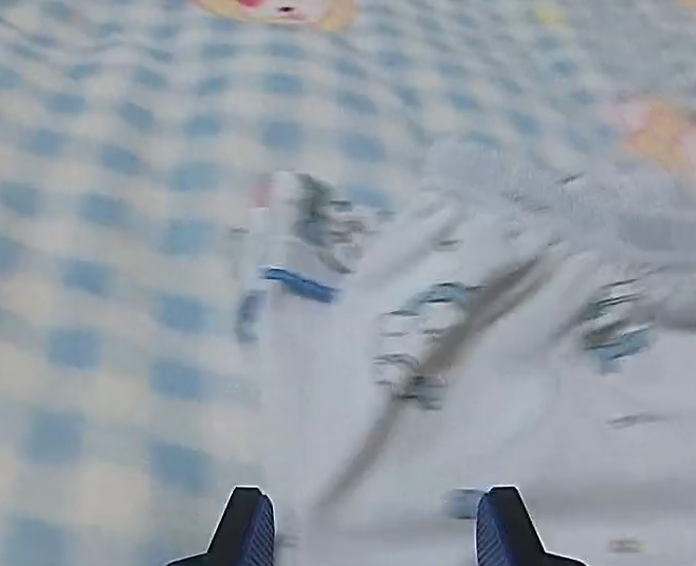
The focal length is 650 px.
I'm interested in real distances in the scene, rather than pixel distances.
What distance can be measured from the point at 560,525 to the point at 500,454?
2.3cm

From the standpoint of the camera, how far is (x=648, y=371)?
18.8cm

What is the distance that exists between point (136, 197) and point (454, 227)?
102 millimetres

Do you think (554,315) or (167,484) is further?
(554,315)

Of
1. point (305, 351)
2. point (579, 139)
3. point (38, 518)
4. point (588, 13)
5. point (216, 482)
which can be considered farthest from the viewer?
point (588, 13)

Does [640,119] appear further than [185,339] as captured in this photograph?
Yes

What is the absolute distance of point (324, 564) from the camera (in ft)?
0.42

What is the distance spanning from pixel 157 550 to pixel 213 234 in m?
0.10

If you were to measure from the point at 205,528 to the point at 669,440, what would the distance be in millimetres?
126

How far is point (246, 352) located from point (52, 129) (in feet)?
0.39

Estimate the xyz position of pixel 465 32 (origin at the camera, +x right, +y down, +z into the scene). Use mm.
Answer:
(66, -145, 351)

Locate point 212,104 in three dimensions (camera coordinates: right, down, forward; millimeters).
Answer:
(-53, -70, 245)

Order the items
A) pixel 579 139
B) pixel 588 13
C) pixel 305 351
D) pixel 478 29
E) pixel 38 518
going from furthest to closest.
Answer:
pixel 588 13 > pixel 478 29 > pixel 579 139 > pixel 305 351 > pixel 38 518

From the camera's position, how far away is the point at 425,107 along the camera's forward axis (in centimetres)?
27.5

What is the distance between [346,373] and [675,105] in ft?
1.03

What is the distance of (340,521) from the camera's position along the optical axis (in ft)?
0.45

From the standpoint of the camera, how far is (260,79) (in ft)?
0.84

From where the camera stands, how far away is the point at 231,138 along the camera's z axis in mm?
231

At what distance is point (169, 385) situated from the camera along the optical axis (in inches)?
6.16

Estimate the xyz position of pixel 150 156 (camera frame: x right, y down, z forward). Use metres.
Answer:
(-0.070, -0.046, 0.221)

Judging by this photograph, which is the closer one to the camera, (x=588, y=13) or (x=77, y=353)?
(x=77, y=353)

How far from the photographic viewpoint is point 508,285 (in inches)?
6.89

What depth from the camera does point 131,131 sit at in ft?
0.74
